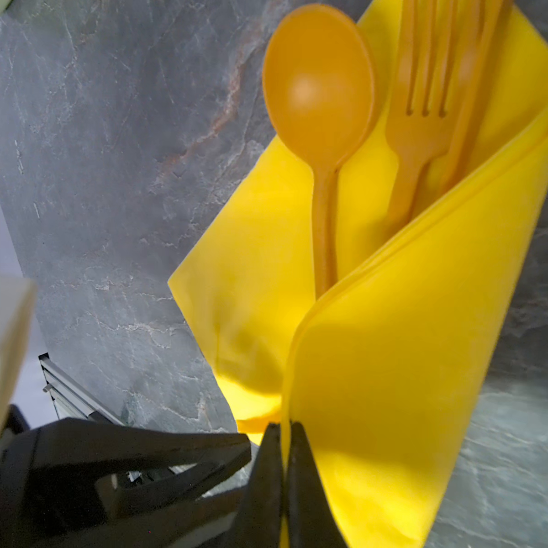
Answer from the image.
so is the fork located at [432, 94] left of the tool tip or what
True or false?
False.

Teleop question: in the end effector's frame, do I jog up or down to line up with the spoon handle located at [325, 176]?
Up.

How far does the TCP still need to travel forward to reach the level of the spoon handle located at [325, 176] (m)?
0.052 metres.

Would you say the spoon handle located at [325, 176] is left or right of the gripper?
Right.

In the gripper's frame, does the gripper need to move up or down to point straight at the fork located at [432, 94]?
Up.

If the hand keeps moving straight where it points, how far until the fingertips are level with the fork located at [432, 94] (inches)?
1.4 inches.

